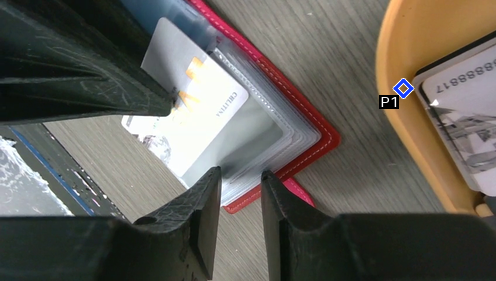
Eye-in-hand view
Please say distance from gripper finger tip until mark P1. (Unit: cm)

9.2 cm

